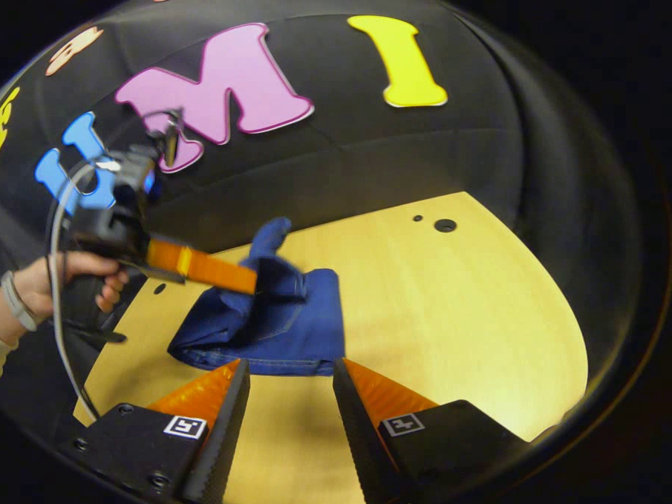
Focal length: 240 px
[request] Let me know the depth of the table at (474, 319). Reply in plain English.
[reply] The table at (474, 319) appears at a camera distance of 0.295 meters.
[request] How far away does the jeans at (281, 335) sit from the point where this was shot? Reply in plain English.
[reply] The camera sees the jeans at (281, 335) at a depth of 0.359 meters.
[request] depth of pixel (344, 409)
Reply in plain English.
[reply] The distance between the lens and pixel (344, 409) is 0.099 meters.
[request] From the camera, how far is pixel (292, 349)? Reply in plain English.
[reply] Pixel (292, 349) sits 0.329 meters from the camera.
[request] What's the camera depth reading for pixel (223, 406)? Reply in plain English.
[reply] Pixel (223, 406) has a depth from the camera of 0.077 meters.
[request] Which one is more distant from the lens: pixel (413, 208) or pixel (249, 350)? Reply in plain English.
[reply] Of pixel (413, 208) and pixel (249, 350), the one sitting further away is pixel (413, 208).
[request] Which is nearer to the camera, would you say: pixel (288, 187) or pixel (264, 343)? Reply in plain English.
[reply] From the camera's viewpoint, the closer of pixel (288, 187) and pixel (264, 343) is pixel (264, 343).
